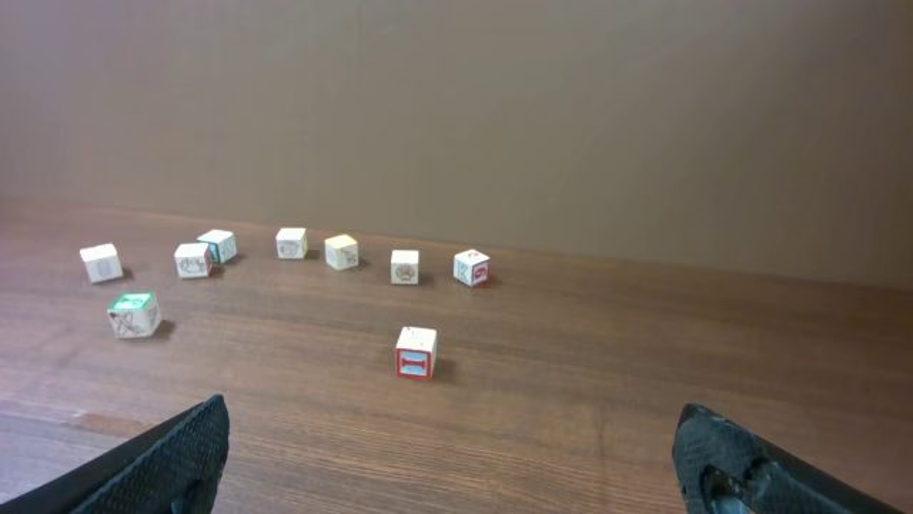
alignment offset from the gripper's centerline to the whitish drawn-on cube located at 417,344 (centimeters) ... 3 left; 15 down
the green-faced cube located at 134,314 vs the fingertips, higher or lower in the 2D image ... higher
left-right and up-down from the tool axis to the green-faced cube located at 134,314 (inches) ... 11 left; 6 down
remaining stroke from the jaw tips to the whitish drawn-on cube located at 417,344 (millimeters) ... 242
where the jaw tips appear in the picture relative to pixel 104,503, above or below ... above
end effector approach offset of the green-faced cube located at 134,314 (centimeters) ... 28
